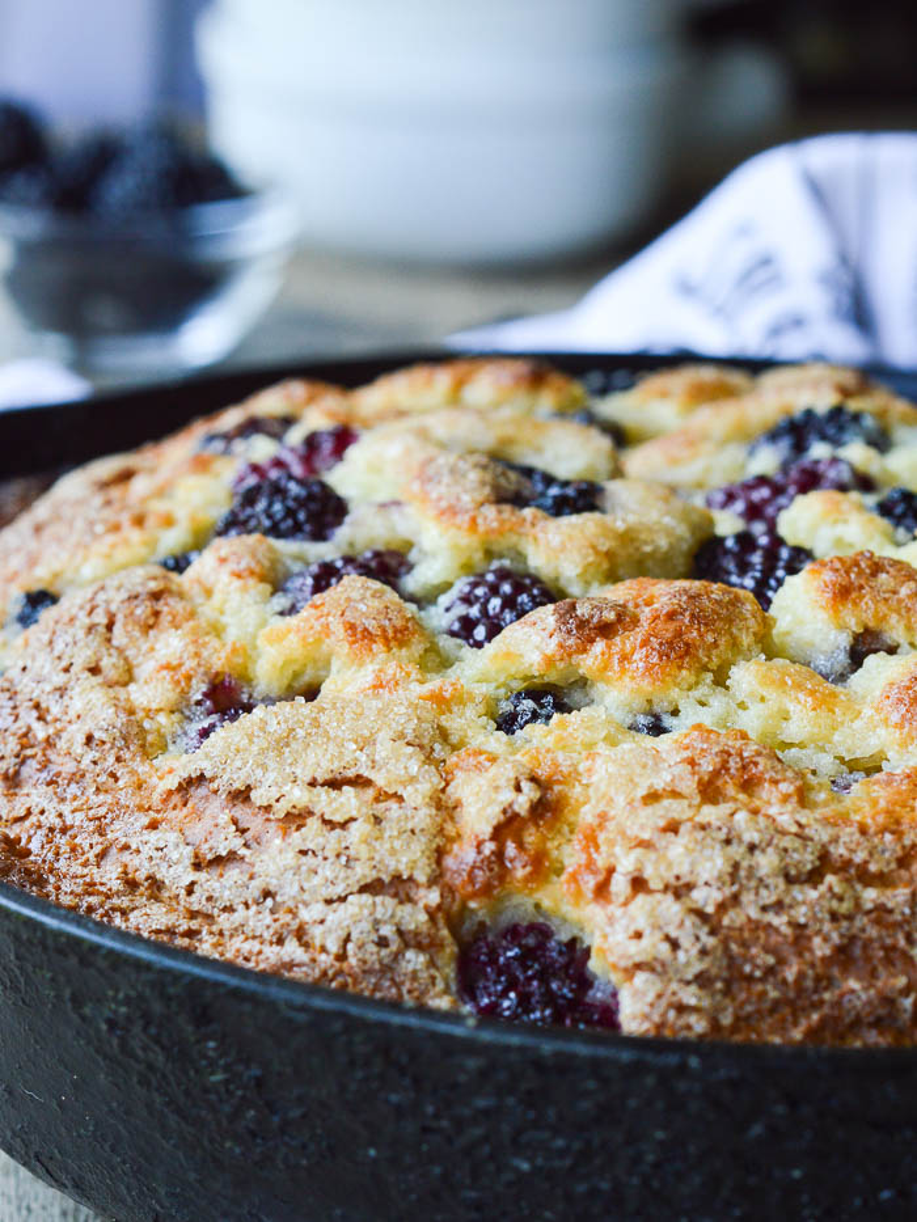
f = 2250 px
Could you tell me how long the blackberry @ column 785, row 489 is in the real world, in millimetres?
close to 25 millimetres
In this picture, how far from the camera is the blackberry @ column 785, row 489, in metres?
It's roughly 0.351 metres from the lens.
